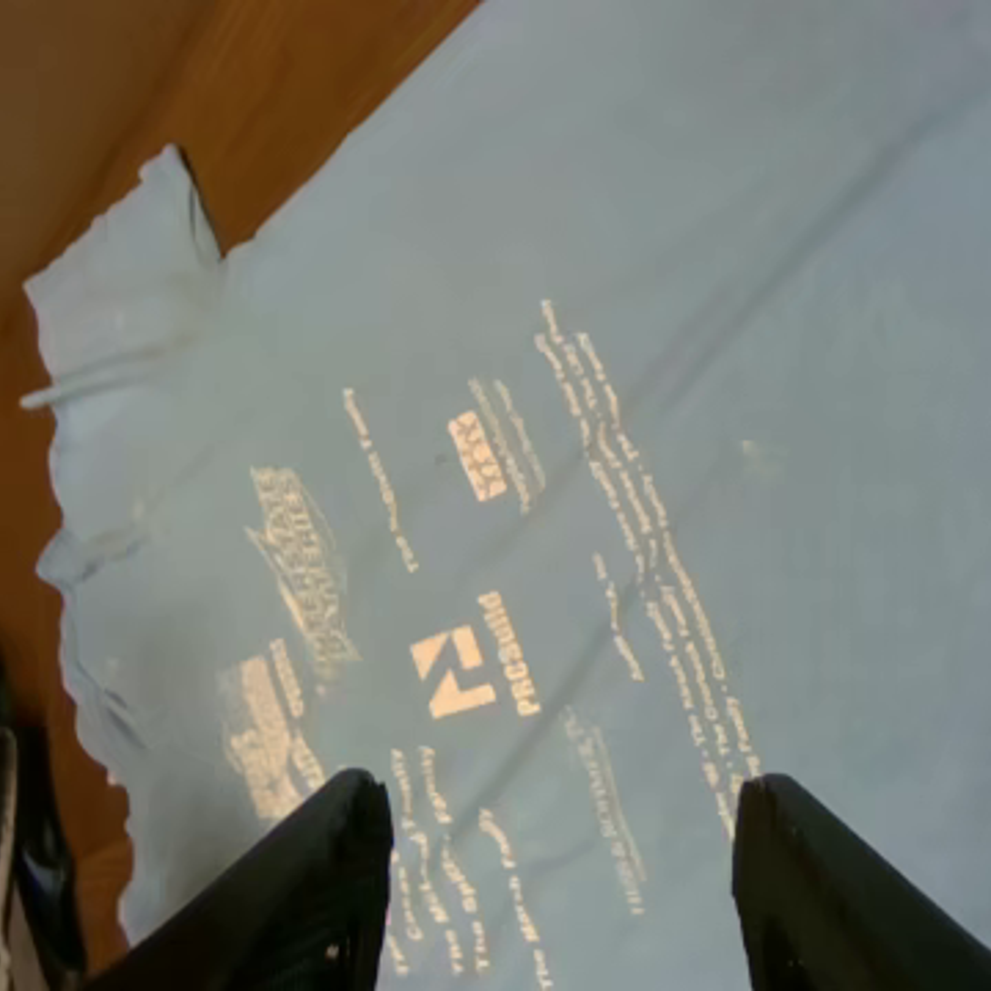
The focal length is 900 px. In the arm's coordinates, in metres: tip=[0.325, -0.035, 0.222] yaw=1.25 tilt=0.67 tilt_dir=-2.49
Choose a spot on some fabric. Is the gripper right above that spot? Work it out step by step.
Fabric: at (796, 408)
Spot straight below the gripper: (959, 559)
Gap right in the image ~ -0.055 m
Gap up in the image ~ 0.049 m
Image right, in the arm's axes = (cos(yaw), sin(yaw)) = (cos(1.25), sin(1.25)) = (0.315, 0.949)
Image up, in the arm's axes = (-sin(yaw), cos(yaw)) = (-0.949, 0.315)
Move = gap right * image right + gap up * image up = -0.055 * (0.315, 0.949) + 0.049 * (-0.949, 0.315) = (-0.064, -0.037) m
Goal = tip + move = (0.325, -0.035) + (-0.064, -0.037) = (0.261, -0.072) m
Distance to move = sqrt((-0.064)**2 + (-0.037)**2) = 0.074 m
Lined up (within 0.02 m)? 0.074 >= 0.02, so no
